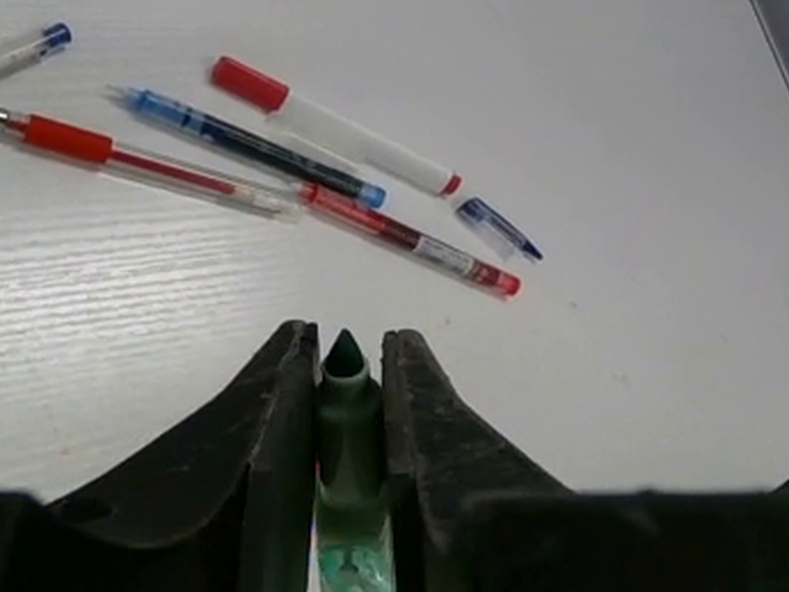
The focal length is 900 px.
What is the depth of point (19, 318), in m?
0.288
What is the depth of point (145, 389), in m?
0.304
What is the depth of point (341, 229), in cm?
37.5
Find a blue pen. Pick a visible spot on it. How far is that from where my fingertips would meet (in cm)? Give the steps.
Where the fingertips would meet: pixel (350, 343), depth ≈ 14.9 cm
Blue pen: pixel (142, 101), depth ≈ 33.6 cm
Ahead = object depth − fingertip depth = 33.6 − 14.9 = 18.7 cm
Right of the fingertips ≈ -8.6 cm
Down from the fingertips ≈ -7.1 cm
Distance = √(ahead² + right² + down²) = √(18.7² + (-8.6)² + (-7.1)²) = 21.8 cm
